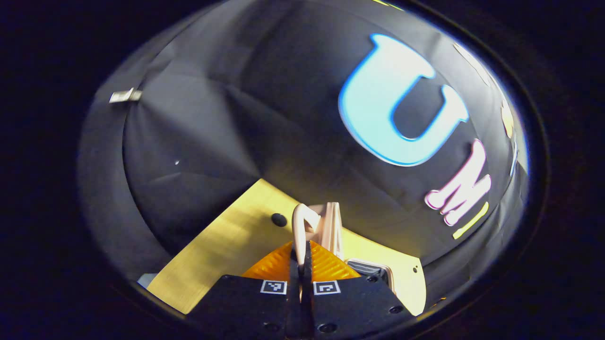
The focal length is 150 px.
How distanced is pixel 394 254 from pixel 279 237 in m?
0.637

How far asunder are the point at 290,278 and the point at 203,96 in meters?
0.466

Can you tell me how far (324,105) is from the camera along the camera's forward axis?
0.295 meters

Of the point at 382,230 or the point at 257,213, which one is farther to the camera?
the point at 382,230

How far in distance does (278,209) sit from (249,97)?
0.406 metres

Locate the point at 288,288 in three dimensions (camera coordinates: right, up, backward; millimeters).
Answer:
(-9, -72, -60)

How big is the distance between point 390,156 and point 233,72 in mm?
459

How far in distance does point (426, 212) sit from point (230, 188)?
0.753m

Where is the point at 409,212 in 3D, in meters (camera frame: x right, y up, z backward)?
(0.356, -0.155, -0.422)

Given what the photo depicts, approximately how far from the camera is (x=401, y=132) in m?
0.276

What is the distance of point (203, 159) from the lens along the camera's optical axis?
0.419 m

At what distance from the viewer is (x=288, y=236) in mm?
432

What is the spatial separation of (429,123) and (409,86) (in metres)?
0.106

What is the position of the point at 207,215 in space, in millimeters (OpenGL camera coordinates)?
(-393, -194, -502)

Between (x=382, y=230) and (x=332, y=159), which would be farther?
(x=382, y=230)

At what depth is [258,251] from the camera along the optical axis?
0.330m

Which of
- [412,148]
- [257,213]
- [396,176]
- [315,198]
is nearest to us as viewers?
[412,148]

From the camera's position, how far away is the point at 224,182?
52.8 cm

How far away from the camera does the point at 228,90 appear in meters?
0.310

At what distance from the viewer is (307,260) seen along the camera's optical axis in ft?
0.315

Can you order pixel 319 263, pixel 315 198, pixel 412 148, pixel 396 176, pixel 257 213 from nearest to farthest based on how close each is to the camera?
1. pixel 319 263
2. pixel 412 148
3. pixel 396 176
4. pixel 257 213
5. pixel 315 198

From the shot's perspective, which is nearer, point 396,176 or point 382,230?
point 396,176

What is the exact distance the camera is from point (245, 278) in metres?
0.061
